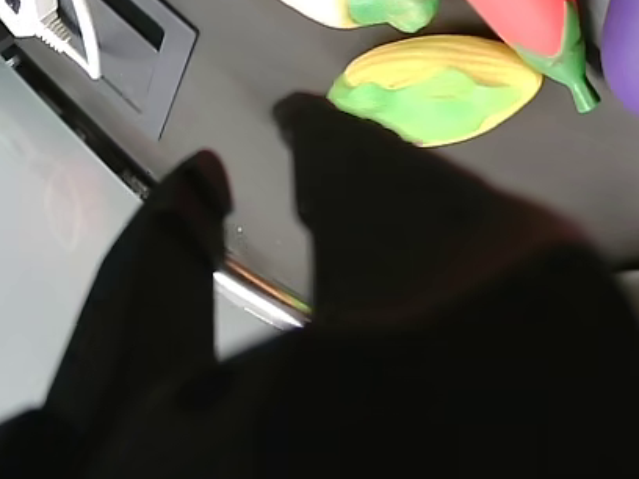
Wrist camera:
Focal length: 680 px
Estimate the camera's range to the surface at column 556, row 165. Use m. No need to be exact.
The camera is separated from the surface at column 556, row 165 by 0.32 metres.
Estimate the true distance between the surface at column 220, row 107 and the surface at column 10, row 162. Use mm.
The vector from the surface at column 220, row 107 to the surface at column 10, row 162 has a length of 232 millimetres.
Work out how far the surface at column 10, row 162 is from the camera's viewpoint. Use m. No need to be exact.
The surface at column 10, row 162 sits 0.55 metres from the camera.
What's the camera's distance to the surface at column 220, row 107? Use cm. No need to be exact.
The depth of the surface at column 220, row 107 is 46 centimetres.
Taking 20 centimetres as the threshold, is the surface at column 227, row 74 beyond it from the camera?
Yes.
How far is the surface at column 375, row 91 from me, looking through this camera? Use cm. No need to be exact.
The camera is separated from the surface at column 375, row 91 by 30 centimetres.
